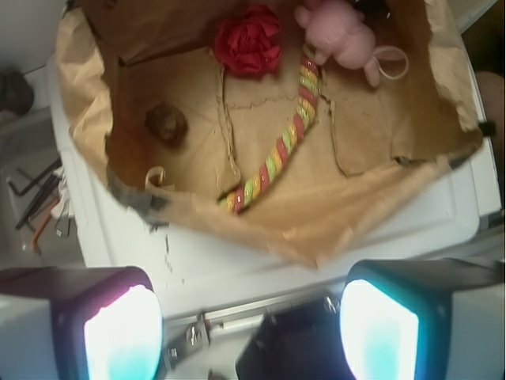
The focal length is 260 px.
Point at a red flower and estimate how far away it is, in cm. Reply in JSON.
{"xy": [245, 47], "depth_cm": 23.5}
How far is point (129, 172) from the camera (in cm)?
25.5
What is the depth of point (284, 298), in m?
0.269
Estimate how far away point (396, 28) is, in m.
0.221
